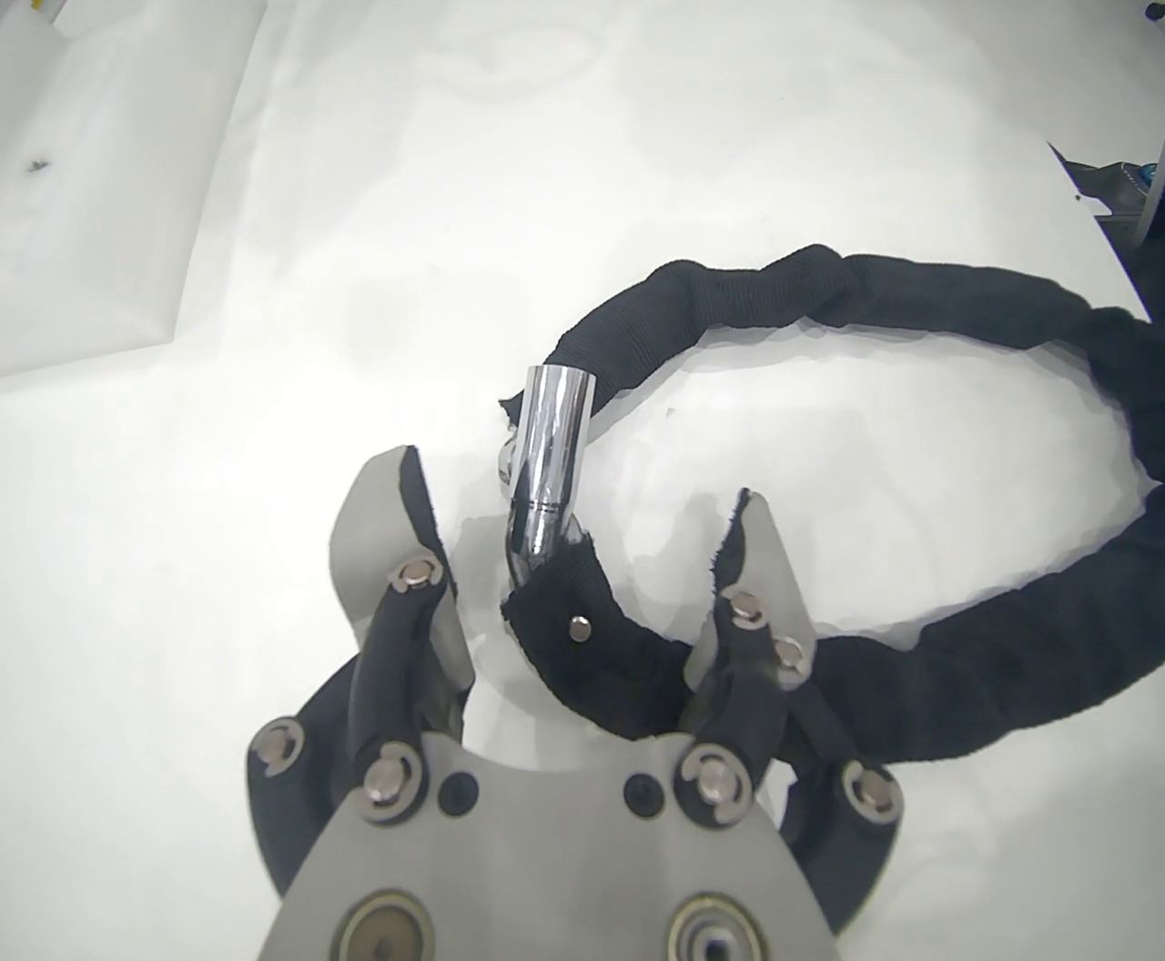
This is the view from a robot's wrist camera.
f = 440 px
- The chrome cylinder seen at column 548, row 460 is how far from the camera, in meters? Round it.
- Looks like 0.11 m.
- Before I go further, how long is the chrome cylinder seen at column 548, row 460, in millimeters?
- Probably 55 mm.
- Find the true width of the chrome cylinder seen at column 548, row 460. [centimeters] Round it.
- I'd put it at 2 cm.
